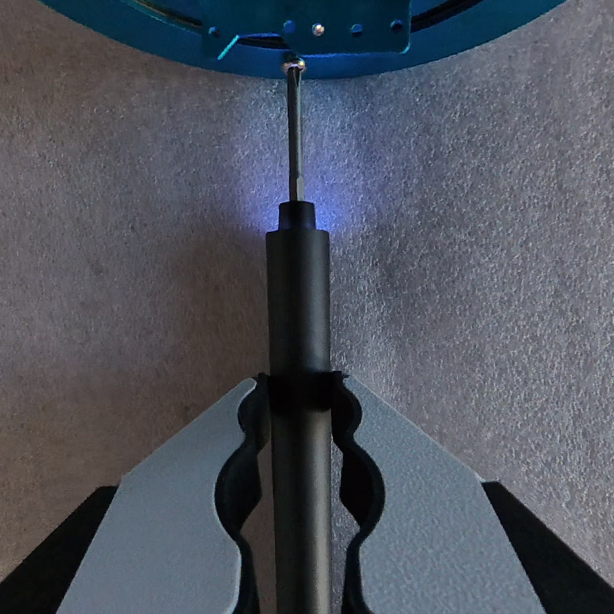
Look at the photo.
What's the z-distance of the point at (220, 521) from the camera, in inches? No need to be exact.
The point at (220, 521) lies at roughly 3 in from the camera.
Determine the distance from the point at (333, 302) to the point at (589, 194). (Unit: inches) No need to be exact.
The real-world distance between the point at (333, 302) and the point at (589, 194) is approximately 3 in.
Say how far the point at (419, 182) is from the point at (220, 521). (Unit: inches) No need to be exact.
As the crow flies, the point at (419, 182) to the point at (220, 521) is 4 in.
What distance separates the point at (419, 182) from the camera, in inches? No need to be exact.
Seen from the camera, the point at (419, 182) lies at a depth of 6 in.
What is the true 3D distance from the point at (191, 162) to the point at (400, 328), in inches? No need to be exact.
The distance from the point at (191, 162) to the point at (400, 328) is 3 in.
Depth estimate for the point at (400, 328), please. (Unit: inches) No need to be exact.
In camera coordinates, the point at (400, 328) has a depth of 6 in.
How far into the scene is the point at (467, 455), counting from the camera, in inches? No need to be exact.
The point at (467, 455) sits 6 in from the camera.
